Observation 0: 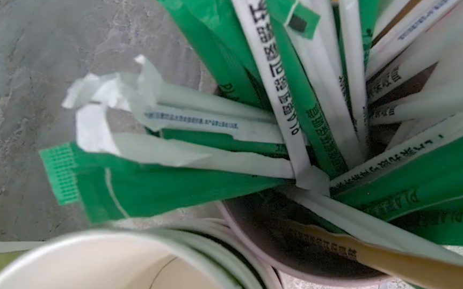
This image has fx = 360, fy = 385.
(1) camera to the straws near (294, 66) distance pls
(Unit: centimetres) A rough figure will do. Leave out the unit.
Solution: 12
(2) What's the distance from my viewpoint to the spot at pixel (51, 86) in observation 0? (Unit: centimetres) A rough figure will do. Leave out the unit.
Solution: 34
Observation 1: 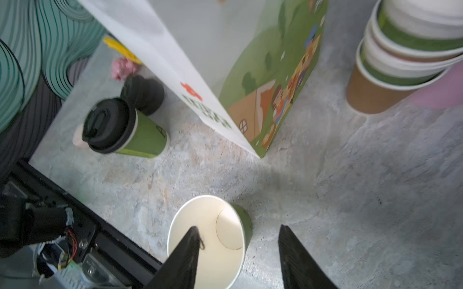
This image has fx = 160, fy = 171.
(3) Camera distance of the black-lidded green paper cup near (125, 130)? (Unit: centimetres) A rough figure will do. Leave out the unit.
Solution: 24
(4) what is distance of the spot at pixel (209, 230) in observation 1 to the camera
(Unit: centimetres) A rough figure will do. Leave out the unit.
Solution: 26
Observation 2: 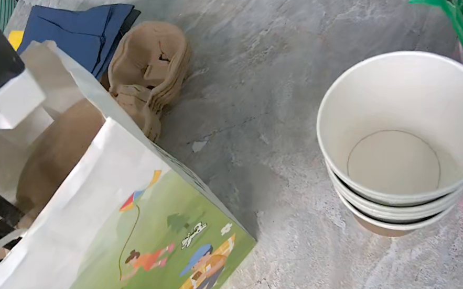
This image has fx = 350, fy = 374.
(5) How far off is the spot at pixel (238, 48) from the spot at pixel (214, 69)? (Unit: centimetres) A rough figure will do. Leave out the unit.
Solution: 4
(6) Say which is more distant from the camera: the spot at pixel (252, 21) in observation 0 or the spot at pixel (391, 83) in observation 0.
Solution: spot at pixel (391, 83) in observation 0
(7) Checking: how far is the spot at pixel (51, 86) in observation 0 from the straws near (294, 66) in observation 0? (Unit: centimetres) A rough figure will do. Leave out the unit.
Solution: 28
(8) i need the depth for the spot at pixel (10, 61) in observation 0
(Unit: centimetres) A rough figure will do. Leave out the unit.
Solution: 35
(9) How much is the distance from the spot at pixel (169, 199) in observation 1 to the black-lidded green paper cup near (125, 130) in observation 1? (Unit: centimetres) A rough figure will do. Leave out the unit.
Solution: 14
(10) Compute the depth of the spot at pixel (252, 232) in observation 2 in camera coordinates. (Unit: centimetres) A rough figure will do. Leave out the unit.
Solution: 40
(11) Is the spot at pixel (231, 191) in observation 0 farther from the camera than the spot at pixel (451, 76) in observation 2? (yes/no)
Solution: No
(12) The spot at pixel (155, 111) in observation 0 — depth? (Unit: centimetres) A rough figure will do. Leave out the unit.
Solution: 10
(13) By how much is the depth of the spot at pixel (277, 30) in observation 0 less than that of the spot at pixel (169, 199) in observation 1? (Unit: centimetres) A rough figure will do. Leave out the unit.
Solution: 21
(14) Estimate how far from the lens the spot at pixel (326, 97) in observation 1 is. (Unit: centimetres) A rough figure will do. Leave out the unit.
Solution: 29
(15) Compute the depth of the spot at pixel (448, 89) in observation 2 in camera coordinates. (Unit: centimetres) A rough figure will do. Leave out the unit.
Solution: 24
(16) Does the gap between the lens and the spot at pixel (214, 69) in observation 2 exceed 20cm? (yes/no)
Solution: Yes
